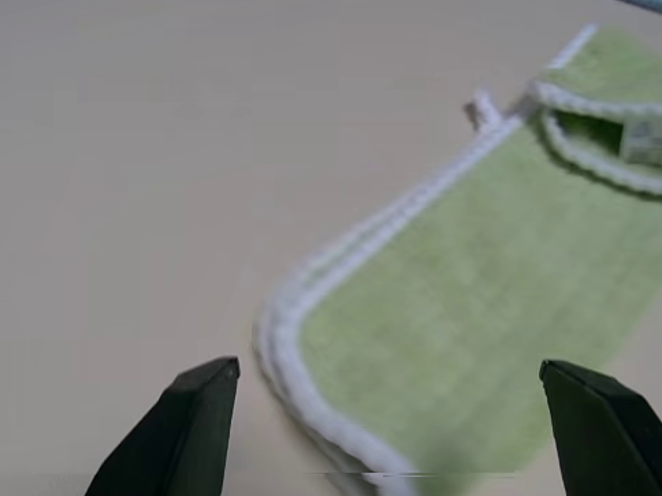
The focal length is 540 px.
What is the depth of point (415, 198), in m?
0.30
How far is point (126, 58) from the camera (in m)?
0.39
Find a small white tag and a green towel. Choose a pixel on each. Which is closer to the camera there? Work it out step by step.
Small white tag: pixel (650, 138), depth ≈ 29.1 cm
Green towel: pixel (404, 343), depth ≈ 23.9 cm
Comparison: 23.9 < 29.1
Closer to the camera: green towel
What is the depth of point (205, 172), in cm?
30.8
